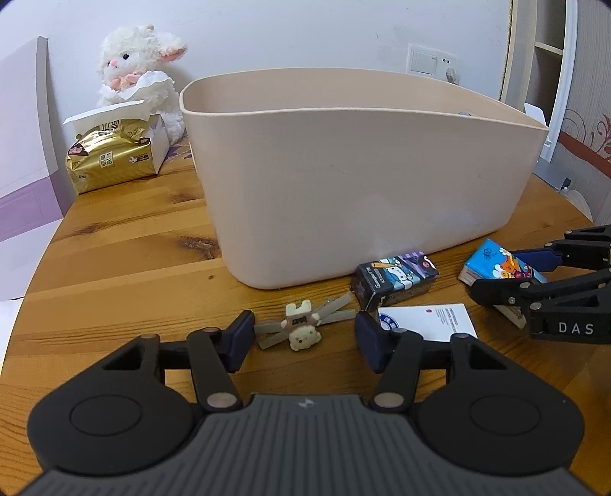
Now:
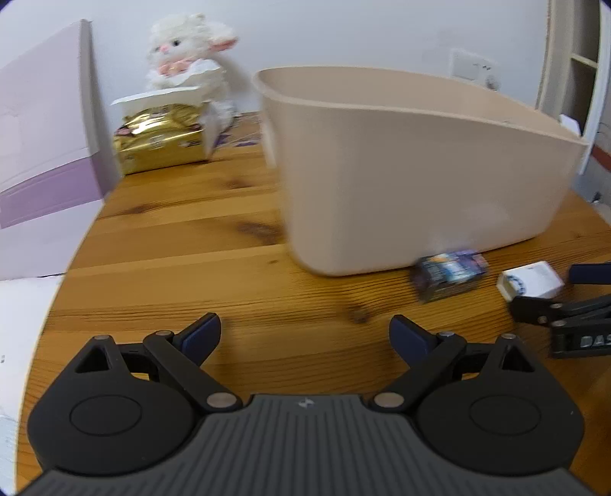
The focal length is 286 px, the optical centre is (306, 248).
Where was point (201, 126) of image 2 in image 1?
[148, 140]
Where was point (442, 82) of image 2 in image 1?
[391, 77]
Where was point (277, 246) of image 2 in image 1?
[216, 260]
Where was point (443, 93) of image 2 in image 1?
[392, 88]
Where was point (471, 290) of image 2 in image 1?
[418, 295]
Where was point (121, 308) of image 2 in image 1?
[72, 331]
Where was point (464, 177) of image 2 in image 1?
[397, 176]
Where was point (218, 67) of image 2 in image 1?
[166, 78]
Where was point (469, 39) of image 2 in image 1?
[426, 34]
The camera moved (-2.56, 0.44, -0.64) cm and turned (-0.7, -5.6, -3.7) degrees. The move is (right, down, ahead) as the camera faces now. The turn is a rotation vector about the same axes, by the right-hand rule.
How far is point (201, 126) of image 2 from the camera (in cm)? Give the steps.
In image 1: (148, 140)
Lens distortion: too large to triangulate
Depth by eye ≈ 32.6 cm
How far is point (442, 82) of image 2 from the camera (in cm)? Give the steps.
In image 1: (391, 77)
Lens distortion: too large to triangulate
Depth by eye ≈ 28.4 cm
